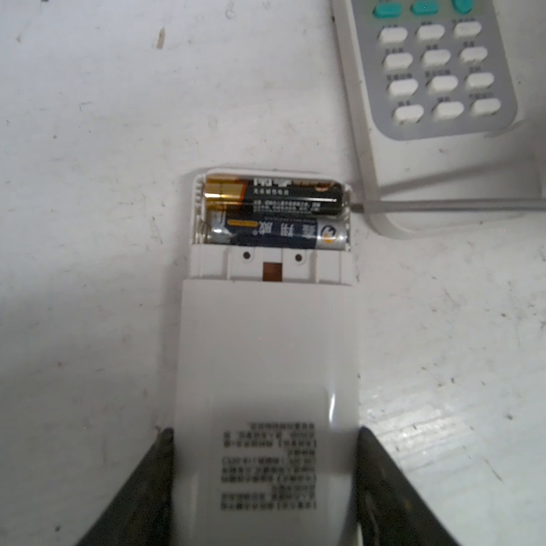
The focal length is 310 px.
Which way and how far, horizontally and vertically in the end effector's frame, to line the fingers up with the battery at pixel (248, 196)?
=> You'd move 0.4 centimeters left and 6.2 centimeters up.
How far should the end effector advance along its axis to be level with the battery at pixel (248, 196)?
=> Around 3.9 centimeters to go.
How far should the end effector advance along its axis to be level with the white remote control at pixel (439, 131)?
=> Around 4.5 centimeters to go.
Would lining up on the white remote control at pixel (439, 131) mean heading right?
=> Yes.
